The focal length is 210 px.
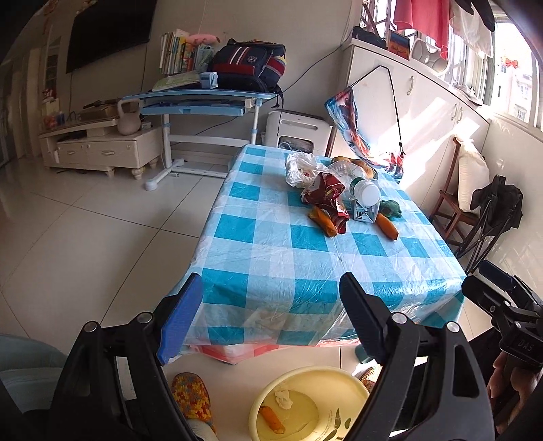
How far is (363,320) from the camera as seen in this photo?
77 millimetres

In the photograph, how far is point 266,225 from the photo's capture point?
0.323 m

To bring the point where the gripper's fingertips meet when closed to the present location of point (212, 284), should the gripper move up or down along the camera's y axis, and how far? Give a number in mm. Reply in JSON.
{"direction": "down", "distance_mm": 40}

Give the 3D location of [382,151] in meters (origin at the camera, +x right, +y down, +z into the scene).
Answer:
(0.655, -0.400, 1.042)

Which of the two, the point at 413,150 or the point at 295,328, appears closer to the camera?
the point at 295,328

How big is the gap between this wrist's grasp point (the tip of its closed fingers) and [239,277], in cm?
11.4

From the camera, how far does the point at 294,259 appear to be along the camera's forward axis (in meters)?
0.272

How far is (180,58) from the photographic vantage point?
2.941 ft

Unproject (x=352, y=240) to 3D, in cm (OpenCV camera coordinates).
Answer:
(13.5, 3.3, 32.3)

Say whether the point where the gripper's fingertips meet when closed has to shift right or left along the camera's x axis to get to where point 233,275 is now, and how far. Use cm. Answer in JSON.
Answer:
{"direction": "left", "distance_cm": 4.2}

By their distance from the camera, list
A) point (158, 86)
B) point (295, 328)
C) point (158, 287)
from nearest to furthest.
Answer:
point (295, 328) < point (158, 287) < point (158, 86)

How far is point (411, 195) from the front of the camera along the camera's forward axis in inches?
47.48

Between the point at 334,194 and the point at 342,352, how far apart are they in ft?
1.732

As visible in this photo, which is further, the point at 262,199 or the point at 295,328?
the point at 262,199

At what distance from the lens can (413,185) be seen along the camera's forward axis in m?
1.158

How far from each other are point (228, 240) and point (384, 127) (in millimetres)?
1121

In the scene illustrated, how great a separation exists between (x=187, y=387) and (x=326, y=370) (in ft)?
1.126

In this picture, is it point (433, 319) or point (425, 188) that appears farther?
point (425, 188)

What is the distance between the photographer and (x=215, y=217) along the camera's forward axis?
31.6 centimetres

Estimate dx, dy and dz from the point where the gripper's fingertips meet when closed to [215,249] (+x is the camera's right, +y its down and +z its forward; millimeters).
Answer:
(-70, 3, 134)

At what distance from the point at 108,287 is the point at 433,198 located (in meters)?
1.956

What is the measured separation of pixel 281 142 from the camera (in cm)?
113.8

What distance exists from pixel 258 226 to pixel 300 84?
1177 millimetres

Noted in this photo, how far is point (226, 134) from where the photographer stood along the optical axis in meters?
1.301

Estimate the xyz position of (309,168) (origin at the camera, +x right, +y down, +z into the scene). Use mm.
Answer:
(83, -110, 424)

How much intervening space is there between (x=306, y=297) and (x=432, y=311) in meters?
0.303

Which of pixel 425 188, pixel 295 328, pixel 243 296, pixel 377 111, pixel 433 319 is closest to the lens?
pixel 243 296
